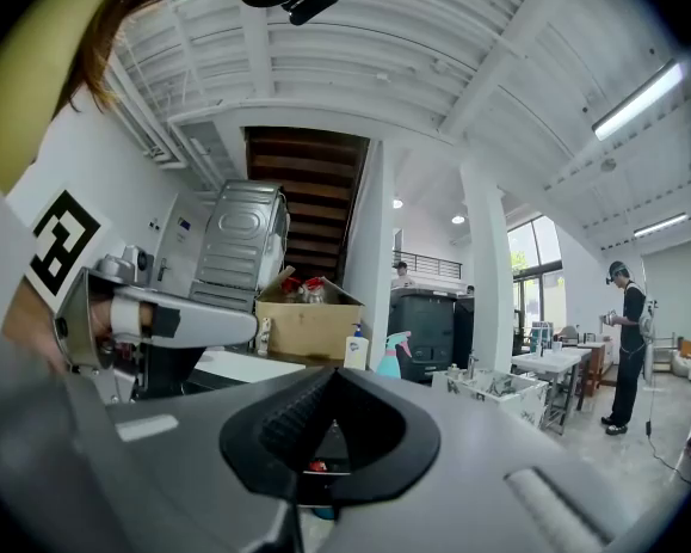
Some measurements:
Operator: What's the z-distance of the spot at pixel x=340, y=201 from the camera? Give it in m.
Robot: 2.052
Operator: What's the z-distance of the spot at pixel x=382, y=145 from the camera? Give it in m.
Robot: 1.455
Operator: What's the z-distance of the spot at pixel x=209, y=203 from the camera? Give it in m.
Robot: 2.625
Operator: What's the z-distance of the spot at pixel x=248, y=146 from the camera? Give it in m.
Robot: 1.512
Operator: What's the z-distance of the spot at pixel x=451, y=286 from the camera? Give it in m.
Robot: 6.294
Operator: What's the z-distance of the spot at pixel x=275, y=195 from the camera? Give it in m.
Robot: 1.221
